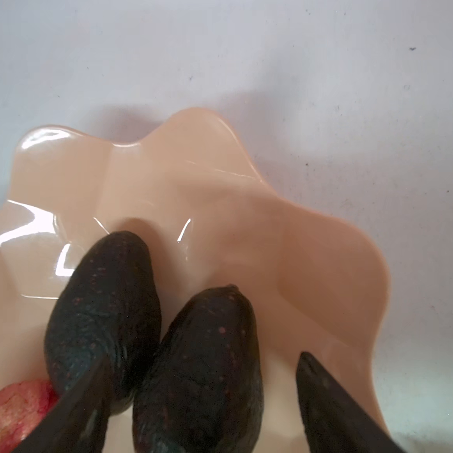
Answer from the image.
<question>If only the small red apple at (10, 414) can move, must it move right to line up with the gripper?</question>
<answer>yes</answer>
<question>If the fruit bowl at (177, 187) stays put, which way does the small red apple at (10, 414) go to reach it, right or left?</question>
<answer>right</answer>
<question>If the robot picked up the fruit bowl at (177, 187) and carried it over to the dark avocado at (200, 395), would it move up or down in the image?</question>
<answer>down</answer>
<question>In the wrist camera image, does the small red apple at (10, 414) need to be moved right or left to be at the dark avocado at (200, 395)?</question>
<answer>right</answer>
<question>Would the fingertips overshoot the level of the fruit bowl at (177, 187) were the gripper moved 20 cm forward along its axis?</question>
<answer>yes</answer>
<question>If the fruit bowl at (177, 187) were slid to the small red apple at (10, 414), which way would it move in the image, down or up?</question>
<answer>down</answer>
